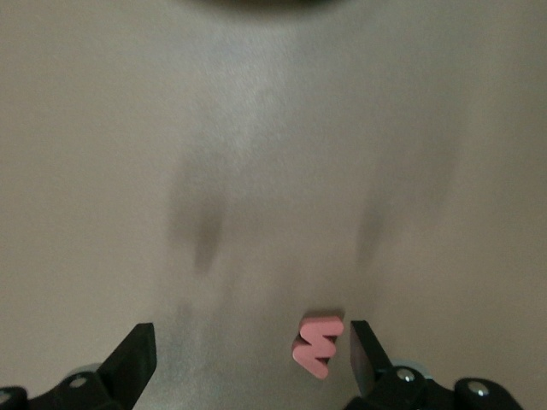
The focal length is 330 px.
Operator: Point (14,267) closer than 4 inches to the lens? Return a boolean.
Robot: False
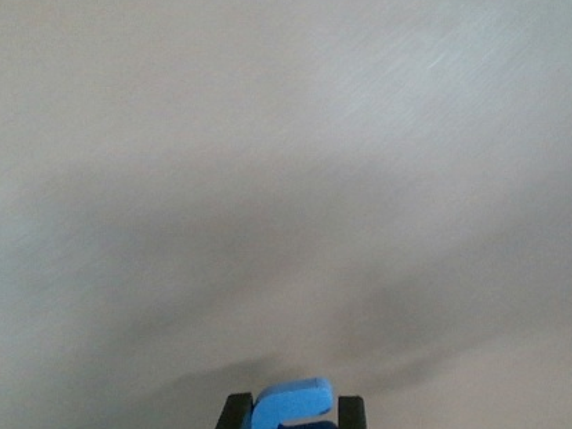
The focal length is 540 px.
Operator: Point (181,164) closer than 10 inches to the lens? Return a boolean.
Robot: True
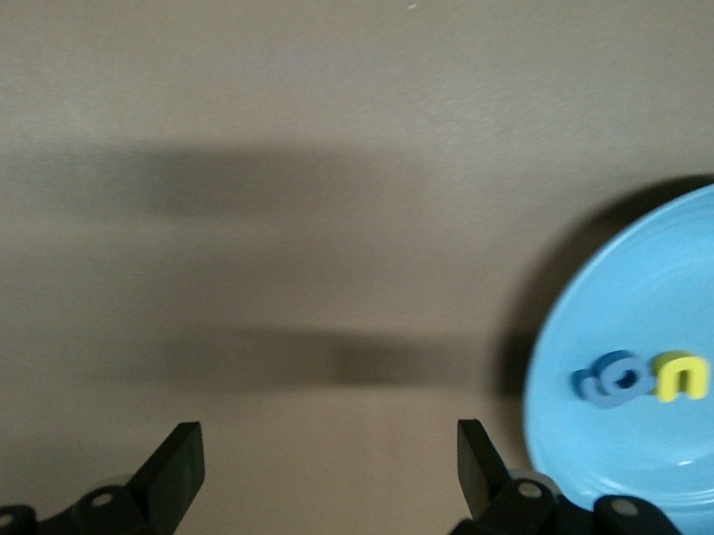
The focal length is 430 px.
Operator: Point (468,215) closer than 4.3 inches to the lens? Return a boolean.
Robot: False
